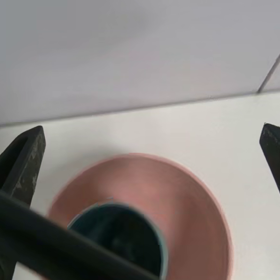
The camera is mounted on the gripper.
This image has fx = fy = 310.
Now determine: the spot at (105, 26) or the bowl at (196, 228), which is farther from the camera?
The bowl at (196, 228).

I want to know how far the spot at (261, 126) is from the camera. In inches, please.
13.7 inches.

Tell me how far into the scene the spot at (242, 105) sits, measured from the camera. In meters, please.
0.359 meters.

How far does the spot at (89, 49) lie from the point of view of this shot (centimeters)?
25.4 centimeters.

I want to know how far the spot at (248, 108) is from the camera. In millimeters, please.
357 millimeters.

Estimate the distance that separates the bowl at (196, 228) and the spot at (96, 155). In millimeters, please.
135 millimeters.

